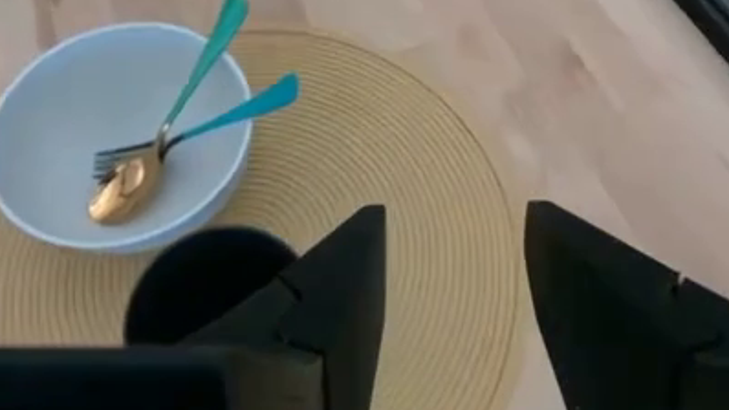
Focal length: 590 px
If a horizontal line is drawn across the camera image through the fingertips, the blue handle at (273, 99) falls above it.
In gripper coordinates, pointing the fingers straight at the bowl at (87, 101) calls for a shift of 21.3 cm left and 6.6 cm down.
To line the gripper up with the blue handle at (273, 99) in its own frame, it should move 8.1 cm left and 5.0 cm down.
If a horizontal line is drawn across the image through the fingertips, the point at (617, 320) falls below it.
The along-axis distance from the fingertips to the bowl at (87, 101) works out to 26.7 cm.
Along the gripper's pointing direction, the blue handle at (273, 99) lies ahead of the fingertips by 22.1 cm.
